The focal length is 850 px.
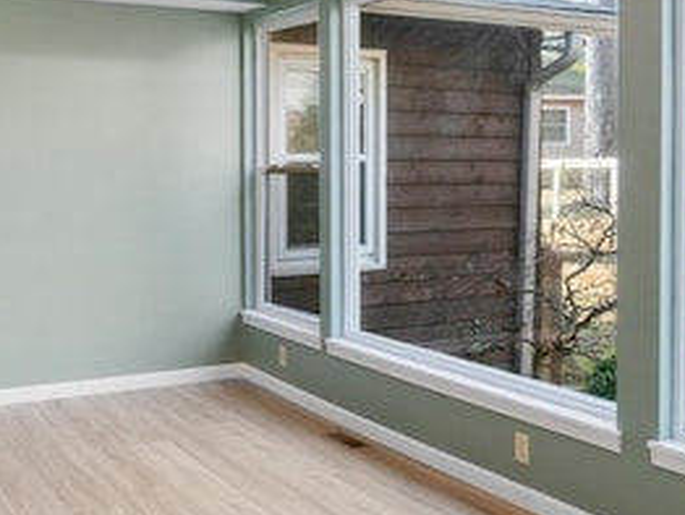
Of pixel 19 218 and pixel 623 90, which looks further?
pixel 19 218

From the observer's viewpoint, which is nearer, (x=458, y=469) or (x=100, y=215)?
(x=458, y=469)

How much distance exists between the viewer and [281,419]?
468cm

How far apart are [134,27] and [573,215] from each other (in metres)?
2.76

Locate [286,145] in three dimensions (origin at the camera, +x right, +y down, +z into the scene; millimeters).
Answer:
(-378, -725, 5400)

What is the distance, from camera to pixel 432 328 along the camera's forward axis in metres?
4.45

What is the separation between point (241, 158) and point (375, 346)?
1623 mm

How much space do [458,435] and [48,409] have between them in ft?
7.50

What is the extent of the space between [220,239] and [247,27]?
1358mm

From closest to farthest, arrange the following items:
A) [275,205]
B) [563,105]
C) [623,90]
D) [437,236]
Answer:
[623,90], [563,105], [437,236], [275,205]

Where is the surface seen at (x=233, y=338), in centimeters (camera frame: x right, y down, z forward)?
(-72, 52, 550)

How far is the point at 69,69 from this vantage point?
186 inches

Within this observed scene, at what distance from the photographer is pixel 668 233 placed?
3.04 m

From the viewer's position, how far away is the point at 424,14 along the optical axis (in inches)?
177

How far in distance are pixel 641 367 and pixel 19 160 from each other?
3334mm

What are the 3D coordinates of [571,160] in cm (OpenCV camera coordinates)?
(94, -42, 373)

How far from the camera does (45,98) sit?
4.65 m

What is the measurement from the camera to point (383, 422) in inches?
169

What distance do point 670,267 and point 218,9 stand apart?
3168 millimetres

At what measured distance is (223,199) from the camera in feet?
17.6

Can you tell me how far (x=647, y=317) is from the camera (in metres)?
3.10

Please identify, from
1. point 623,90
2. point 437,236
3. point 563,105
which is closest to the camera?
point 623,90

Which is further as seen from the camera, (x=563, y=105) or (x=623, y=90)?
(x=563, y=105)
